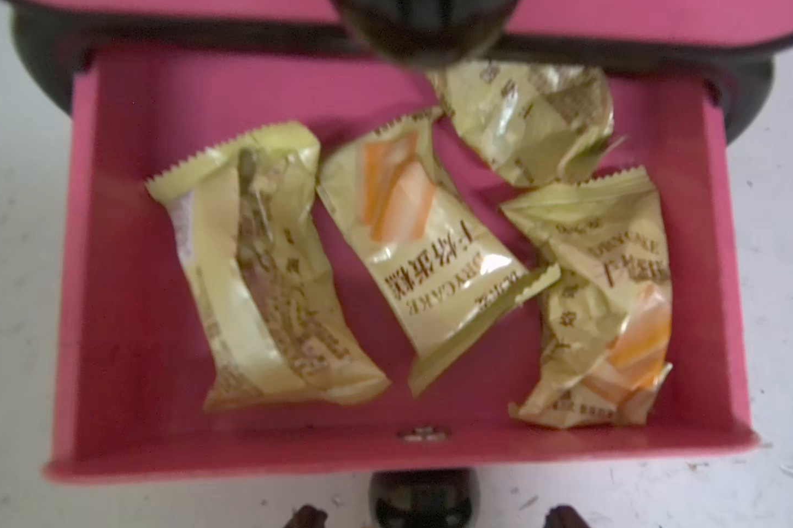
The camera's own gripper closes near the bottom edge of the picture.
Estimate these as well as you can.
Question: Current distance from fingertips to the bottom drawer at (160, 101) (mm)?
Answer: 143 mm.

